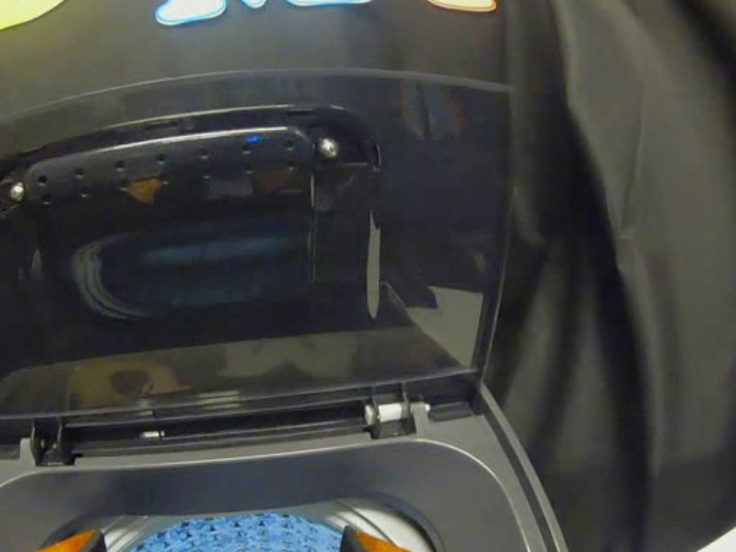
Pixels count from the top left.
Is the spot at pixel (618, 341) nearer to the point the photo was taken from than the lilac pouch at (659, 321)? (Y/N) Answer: Lilac pouch not found
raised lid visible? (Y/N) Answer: Y
